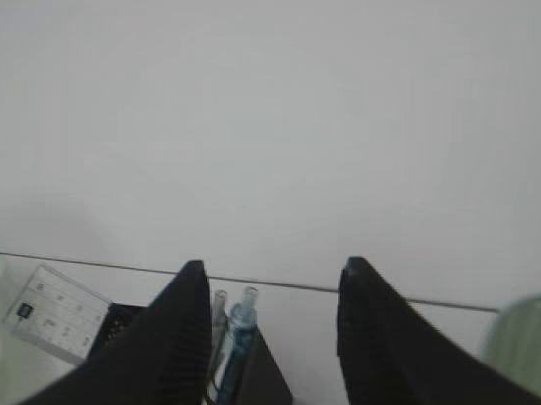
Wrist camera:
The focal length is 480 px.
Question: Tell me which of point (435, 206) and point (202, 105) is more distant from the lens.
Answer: point (202, 105)

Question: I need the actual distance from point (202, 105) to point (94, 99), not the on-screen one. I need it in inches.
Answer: 5.0

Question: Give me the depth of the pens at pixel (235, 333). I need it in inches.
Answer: 8.1

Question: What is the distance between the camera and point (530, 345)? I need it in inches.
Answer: 9.3

